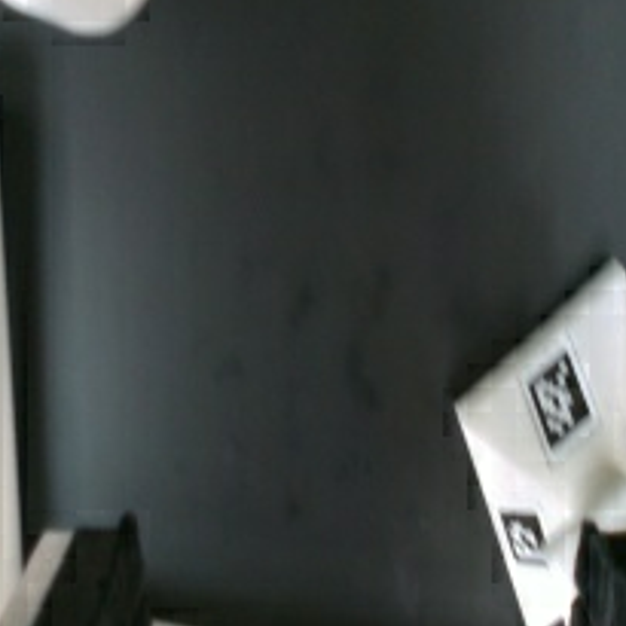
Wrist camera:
Input: I want to know how far the point at (474, 493) is from the camera.
Output: 25.6 cm
Input: What's the distance to the point at (441, 459) from the camera position?
Output: 25.3 cm
Input: Is the distance from the camera to the point at (328, 65) smaller than the distance from the camera to the point at (343, 508)? Write 1 for yes and 0 for no.
Output: 1
Input: Could you estimate how far the point at (542, 239) is from the camera?
Output: 22.9 cm
Input: Please report the distance between the lens and the point at (422, 282).
Output: 23.5 cm
